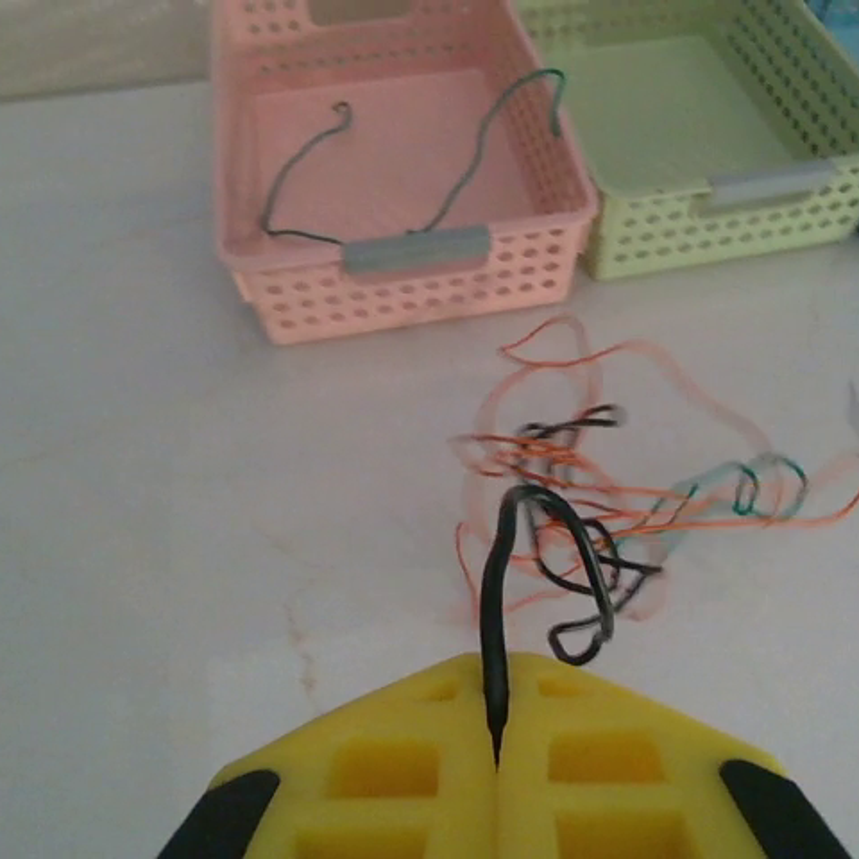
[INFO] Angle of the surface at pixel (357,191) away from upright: 89 degrees
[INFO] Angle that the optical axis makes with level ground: 58 degrees
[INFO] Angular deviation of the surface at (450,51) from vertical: 5 degrees
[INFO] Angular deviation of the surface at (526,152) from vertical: 7 degrees
